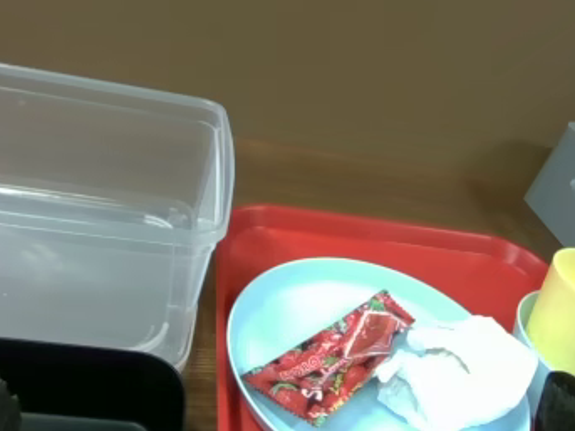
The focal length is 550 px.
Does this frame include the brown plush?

No.

